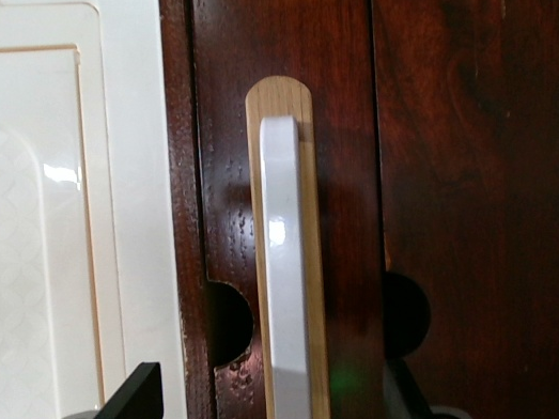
the pale wood strip located at (x=317, y=277) / the handle located at (x=283, y=277) distance	0.031 m
the pale wood strip located at (x=317, y=277) distance to camera	0.180 m
the spot at pixel (x=130, y=313) depth from viewpoint	0.197 m
viewer distance to the handle located at (x=283, y=277)	0.154 m
